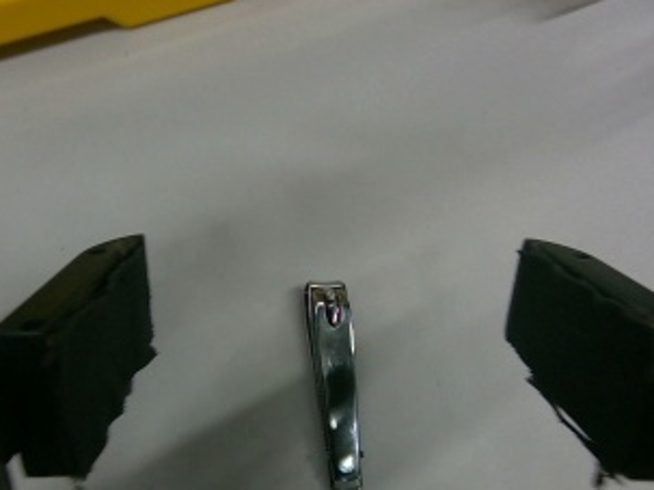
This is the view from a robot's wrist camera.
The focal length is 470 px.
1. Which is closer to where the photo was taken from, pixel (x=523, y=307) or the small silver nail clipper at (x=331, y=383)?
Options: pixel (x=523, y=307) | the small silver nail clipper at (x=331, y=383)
pixel (x=523, y=307)
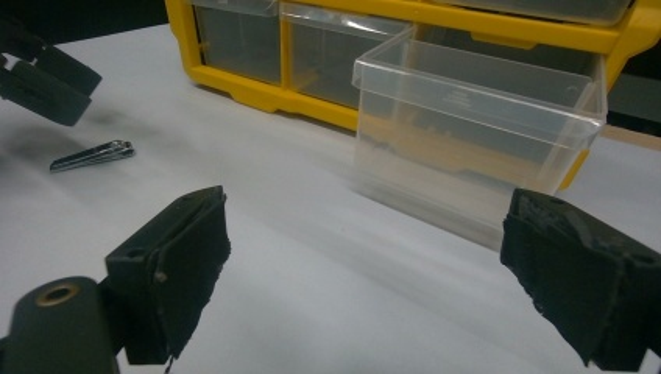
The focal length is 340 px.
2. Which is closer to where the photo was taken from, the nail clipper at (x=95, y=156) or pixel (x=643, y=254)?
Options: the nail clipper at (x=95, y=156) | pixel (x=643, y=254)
pixel (x=643, y=254)
